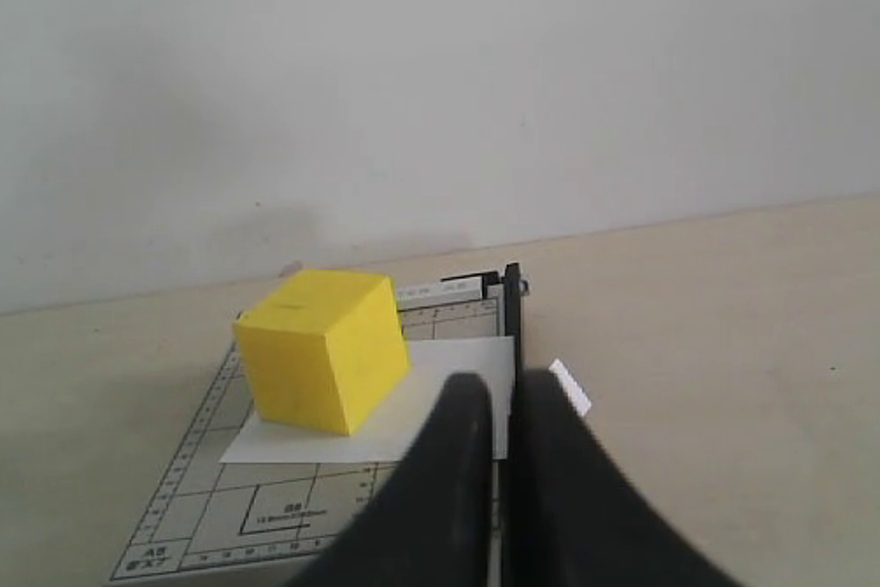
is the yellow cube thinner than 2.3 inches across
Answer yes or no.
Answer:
No
